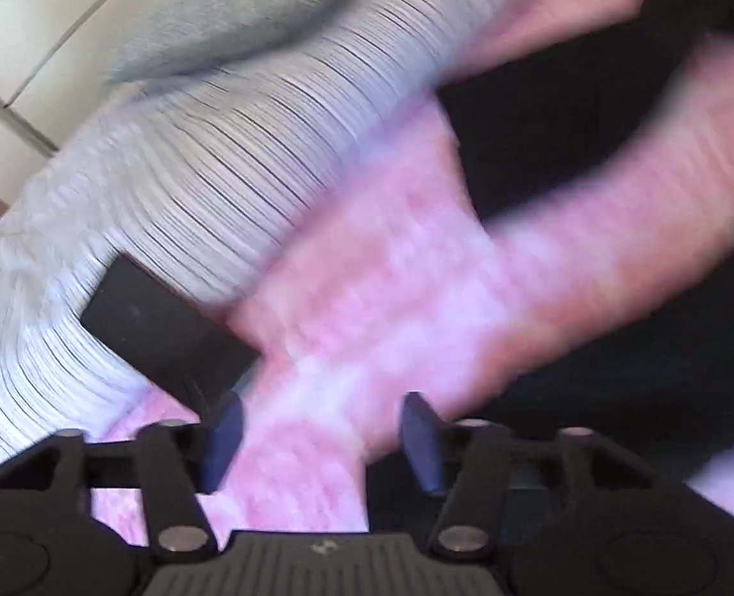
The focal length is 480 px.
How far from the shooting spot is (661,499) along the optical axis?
0.066m

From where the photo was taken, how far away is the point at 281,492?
0.941 feet

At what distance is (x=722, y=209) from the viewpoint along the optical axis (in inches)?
8.88

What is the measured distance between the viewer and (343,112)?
0.390 m

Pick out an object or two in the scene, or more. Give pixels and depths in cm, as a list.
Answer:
- white ribbed quilt [218,160]: 35.1 cm

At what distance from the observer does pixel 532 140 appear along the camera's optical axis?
1.009ft

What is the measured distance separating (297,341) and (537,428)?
0.180 m

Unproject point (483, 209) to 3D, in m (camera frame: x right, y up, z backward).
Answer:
(0.078, 0.059, -0.312)

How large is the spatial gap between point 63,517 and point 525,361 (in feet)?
0.777

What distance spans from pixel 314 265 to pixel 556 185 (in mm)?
190

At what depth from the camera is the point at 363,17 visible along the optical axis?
0.379 meters

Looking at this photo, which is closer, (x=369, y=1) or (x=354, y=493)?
(x=354, y=493)

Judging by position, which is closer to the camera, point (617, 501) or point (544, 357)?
point (617, 501)

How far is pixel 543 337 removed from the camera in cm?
25.4

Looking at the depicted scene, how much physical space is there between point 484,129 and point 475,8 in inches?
6.53

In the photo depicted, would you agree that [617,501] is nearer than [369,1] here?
Yes

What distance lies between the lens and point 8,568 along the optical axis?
43mm

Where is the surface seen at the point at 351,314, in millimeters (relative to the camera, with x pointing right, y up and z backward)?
(-10, -12, -329)
